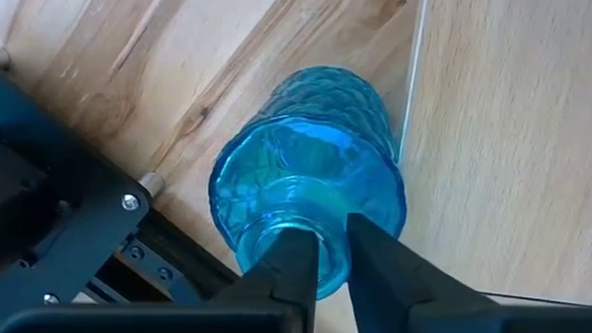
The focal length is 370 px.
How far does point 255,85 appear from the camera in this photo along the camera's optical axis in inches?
7.56

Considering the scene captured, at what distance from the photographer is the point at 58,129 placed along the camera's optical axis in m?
0.196

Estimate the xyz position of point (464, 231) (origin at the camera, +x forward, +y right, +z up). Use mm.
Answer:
(200, 91, -35)

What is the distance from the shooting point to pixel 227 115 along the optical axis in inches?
7.92

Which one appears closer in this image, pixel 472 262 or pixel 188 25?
pixel 188 25

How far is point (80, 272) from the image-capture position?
0.230 m

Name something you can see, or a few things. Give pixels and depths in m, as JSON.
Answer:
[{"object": "blue vase", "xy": [311, 174], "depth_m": 0.107}]

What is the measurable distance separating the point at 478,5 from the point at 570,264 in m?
0.147

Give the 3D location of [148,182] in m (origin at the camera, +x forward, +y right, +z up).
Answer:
(0.217, -0.085, -0.009)

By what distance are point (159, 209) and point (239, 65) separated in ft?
0.349

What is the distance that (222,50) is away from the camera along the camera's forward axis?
0.612ft

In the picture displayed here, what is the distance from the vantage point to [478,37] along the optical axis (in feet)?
0.530

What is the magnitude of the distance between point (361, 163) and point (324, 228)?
2.4 cm

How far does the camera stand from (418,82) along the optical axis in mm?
177

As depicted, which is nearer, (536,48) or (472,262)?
(536,48)

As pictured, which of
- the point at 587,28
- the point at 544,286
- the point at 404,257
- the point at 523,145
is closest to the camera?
the point at 404,257

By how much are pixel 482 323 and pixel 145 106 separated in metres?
0.200

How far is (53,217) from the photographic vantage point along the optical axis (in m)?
0.201
